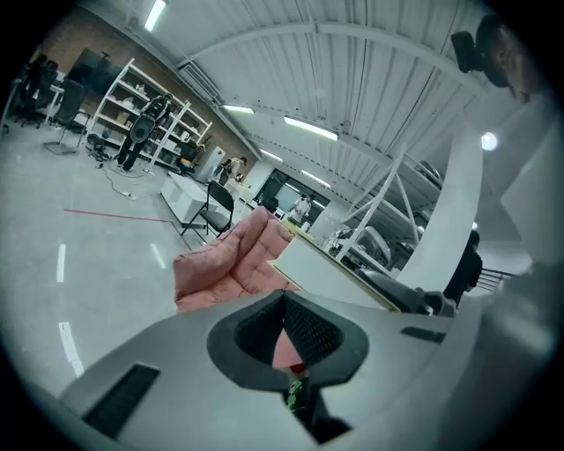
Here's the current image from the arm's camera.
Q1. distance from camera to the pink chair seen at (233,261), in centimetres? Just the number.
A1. 75.1

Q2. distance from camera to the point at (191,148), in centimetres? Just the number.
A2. 331.6

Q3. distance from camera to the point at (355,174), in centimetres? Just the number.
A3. 345.8

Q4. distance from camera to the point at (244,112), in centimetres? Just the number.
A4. 351.8

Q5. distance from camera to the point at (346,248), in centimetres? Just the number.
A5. 91.7

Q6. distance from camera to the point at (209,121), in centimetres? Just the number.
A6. 362.6

